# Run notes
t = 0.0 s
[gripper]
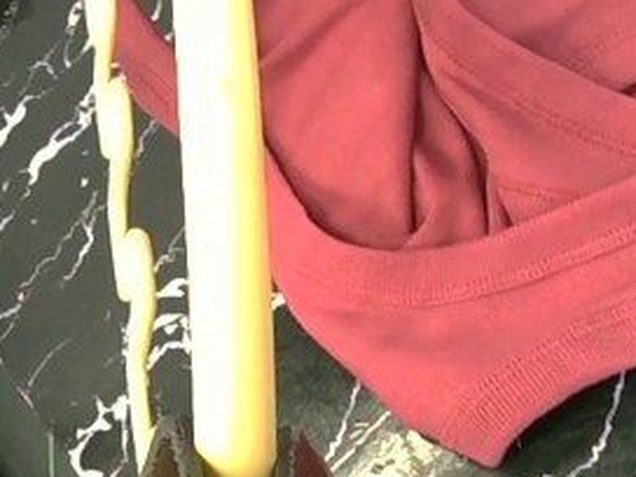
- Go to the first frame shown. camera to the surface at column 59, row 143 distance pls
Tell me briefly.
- About 16.8 inches from the camera.
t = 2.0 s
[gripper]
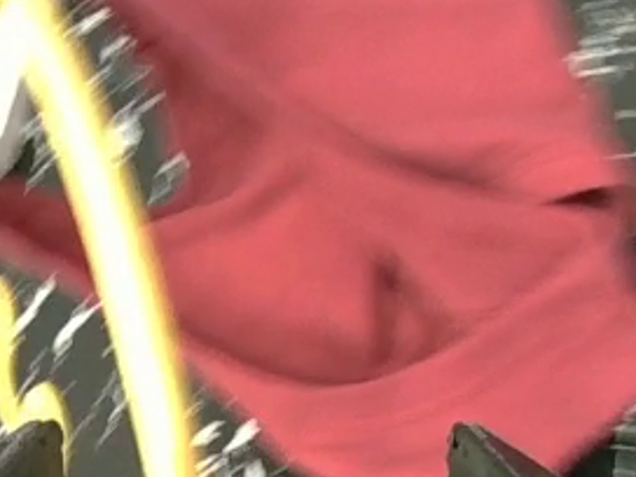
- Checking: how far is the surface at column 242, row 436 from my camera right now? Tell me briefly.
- 15.3 inches.
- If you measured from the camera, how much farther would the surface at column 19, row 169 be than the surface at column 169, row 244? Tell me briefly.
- The gap is 4.6 inches.
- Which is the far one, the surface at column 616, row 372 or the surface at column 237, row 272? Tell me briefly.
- My answer is the surface at column 237, row 272.
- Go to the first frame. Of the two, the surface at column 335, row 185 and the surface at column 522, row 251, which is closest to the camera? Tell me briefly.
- The surface at column 522, row 251 is closer.
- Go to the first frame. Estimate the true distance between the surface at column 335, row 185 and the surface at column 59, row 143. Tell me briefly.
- About 6.2 inches, straight-line.
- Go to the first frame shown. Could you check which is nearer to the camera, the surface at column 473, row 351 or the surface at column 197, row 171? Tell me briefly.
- The nearer one is the surface at column 197, row 171.
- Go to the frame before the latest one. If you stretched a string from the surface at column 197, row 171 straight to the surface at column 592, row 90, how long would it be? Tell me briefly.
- approx 8.3 inches
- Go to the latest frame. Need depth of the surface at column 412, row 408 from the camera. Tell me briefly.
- It's roughly 13.3 inches from the lens.
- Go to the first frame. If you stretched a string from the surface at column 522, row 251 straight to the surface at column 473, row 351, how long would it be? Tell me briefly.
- It's about 1.4 inches.
